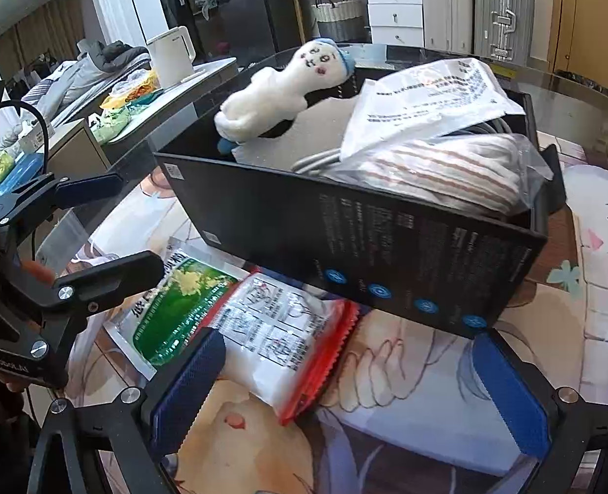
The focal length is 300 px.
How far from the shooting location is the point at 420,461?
9.3 centimetres

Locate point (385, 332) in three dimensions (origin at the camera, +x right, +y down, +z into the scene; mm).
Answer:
(38, 40, 134)

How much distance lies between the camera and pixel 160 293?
0.522 feet

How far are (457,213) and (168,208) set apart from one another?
23.0 cm

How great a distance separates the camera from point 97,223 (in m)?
0.26

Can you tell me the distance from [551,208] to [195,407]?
0.487 ft

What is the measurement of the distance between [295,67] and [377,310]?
0.465 ft

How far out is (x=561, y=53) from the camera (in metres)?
1.18

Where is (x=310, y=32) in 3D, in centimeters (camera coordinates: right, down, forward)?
(-1.6, -168.2, 194.3)

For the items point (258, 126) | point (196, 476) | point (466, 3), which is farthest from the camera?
point (466, 3)

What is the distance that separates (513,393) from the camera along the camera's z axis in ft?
0.21

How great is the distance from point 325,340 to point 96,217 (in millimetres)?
288

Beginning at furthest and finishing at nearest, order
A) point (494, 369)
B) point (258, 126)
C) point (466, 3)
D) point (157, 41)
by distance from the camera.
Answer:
point (466, 3) → point (157, 41) → point (258, 126) → point (494, 369)

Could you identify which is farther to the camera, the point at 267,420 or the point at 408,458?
the point at 267,420

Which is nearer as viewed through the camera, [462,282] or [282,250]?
[462,282]

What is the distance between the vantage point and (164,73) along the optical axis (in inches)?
36.29

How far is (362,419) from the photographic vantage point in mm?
111

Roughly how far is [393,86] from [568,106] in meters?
0.34

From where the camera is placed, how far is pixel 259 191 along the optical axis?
117 mm

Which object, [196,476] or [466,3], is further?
[466,3]

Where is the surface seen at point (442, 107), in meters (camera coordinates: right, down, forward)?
(0.058, -0.061, 0.111)

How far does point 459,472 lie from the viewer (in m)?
0.08

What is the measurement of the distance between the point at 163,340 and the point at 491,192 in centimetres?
16.5
